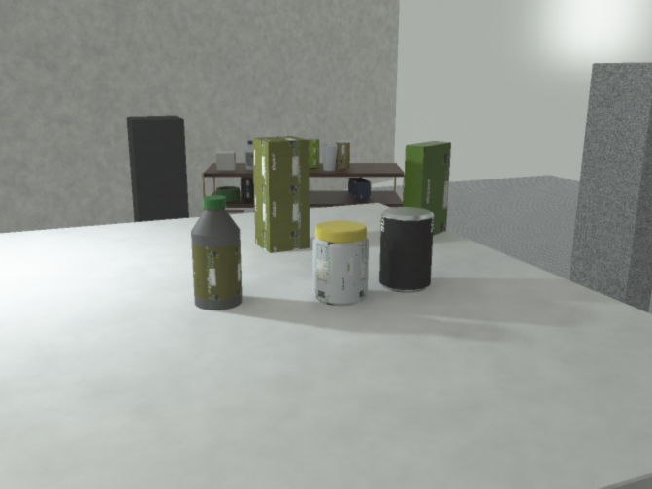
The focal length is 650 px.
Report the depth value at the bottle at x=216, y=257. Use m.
0.831 meters.
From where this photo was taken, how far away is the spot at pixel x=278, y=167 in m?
1.083 meters.
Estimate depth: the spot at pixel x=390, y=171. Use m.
2.811 meters.
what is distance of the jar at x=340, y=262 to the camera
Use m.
0.848 meters.
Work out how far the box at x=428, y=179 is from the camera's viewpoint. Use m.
1.189 meters.
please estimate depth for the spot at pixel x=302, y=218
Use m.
1.126 meters.
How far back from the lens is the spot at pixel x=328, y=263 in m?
0.852 meters.
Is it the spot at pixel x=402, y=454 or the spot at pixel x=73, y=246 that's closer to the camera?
The spot at pixel x=402, y=454.
